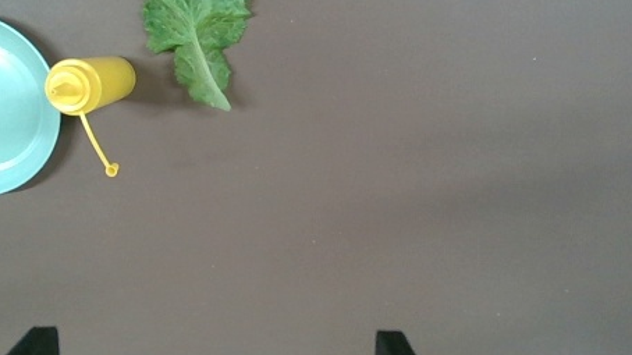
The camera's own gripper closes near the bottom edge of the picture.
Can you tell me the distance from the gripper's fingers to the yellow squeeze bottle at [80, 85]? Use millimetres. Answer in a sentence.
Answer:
Measured from the fingertips, the yellow squeeze bottle at [80, 85] is 327 mm away.
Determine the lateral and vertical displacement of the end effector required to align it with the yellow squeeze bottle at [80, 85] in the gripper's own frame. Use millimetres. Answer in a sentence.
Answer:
Move the gripper 132 mm to the left and 77 mm up.
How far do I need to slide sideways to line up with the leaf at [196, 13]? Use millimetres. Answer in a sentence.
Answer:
The sideways correction needed to align the end effector with the leaf at [196, 13] is 48 mm to the left.
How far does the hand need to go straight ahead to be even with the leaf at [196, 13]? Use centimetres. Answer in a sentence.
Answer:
Along where the gripper points, the separation between its tips and the leaf at [196, 13] is 41.2 cm.
